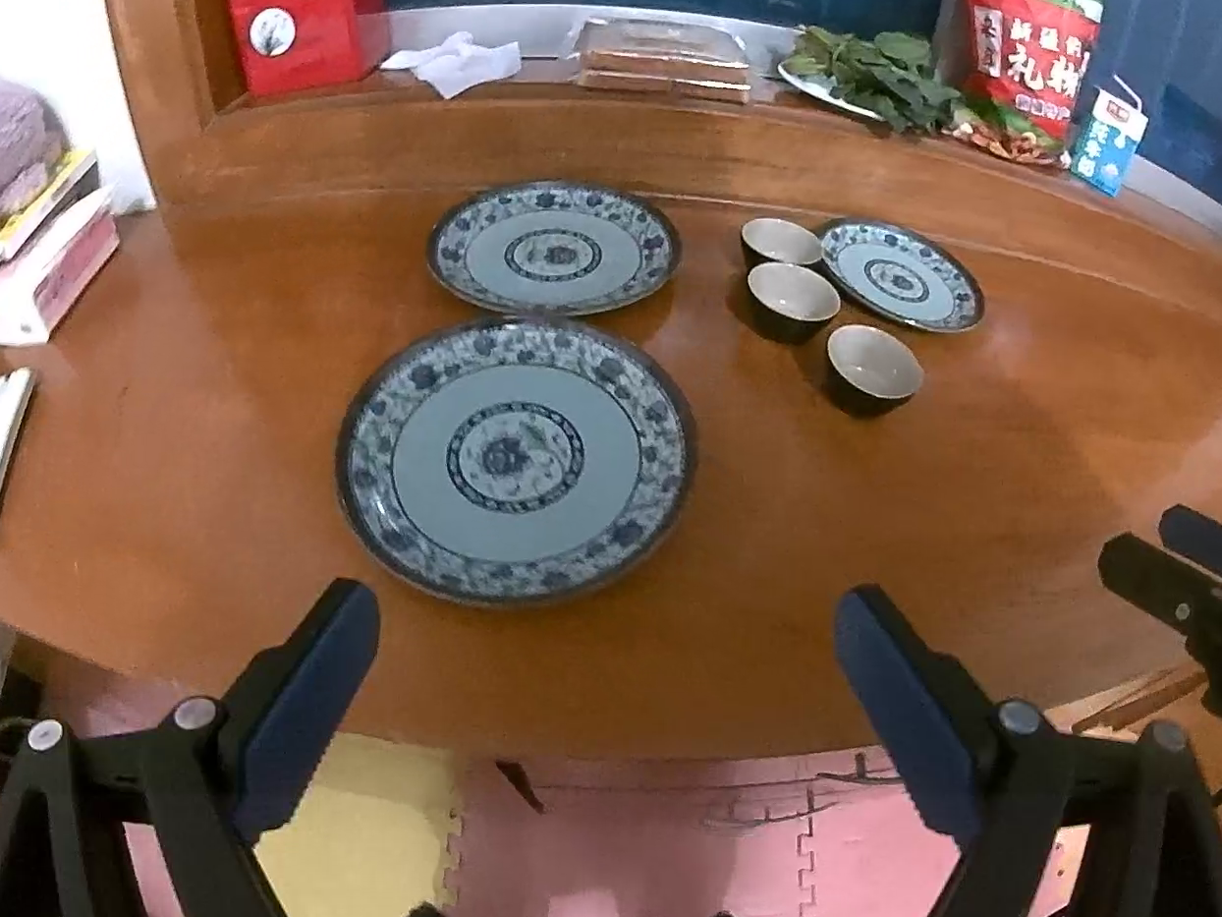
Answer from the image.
### Stitching this image onto the left end of a panorama, would the small white bowl at 876,372 sit nearer the stitch line than the far edge?
Yes

### Which way should the wrist camera pan, left or right, to bring the small white bowl at 876,372 to the middle of the image?
Right

